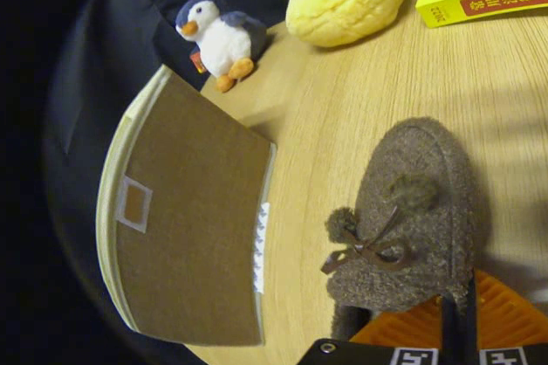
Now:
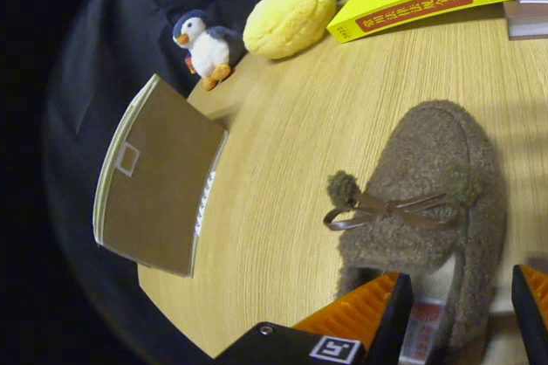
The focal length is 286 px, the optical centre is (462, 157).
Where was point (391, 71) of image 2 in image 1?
[532, 64]
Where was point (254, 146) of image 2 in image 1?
[336, 161]
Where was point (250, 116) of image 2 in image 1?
[310, 121]
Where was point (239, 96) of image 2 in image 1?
[279, 96]
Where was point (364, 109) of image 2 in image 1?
[519, 111]
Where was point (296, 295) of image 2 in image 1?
hidden
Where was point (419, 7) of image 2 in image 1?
out of view
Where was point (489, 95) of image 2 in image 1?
out of view
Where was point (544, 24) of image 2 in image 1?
out of view
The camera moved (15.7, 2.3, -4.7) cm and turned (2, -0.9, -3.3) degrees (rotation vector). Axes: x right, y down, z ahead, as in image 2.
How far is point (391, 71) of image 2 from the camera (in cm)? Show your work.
Match in image 1: (532, 64)
Lens distortion: too large to triangulate
Estimated depth ≈ 30.5 cm
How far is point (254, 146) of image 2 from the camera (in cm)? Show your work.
Match in image 1: (336, 161)
Lens distortion: too large to triangulate
Estimated depth ≈ 30.8 cm
